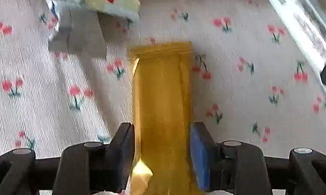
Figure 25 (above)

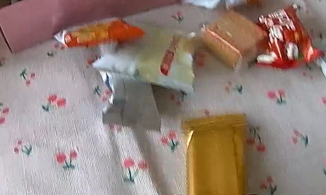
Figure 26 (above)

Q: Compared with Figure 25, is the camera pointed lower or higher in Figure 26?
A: Higher.
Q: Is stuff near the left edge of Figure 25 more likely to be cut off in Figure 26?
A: No.
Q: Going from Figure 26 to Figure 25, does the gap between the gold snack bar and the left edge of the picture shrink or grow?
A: Shrink.
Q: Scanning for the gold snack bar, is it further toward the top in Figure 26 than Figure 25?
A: No.
